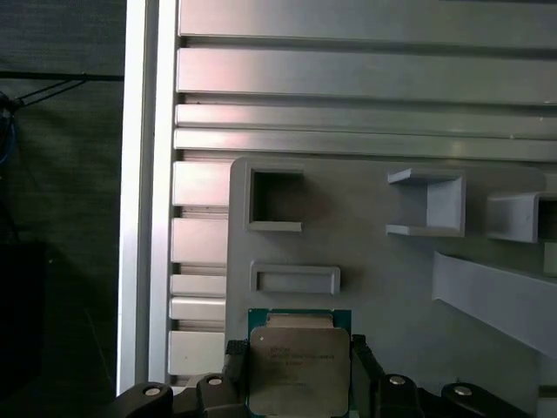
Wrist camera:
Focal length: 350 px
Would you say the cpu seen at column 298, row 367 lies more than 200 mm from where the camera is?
no
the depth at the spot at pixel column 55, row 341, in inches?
42.6 in
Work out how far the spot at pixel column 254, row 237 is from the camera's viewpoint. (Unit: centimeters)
23.5 cm
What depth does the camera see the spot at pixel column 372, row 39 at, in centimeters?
24.1 cm
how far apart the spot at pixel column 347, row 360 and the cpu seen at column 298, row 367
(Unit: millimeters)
21 mm
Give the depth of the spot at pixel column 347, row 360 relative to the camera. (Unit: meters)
0.145 m
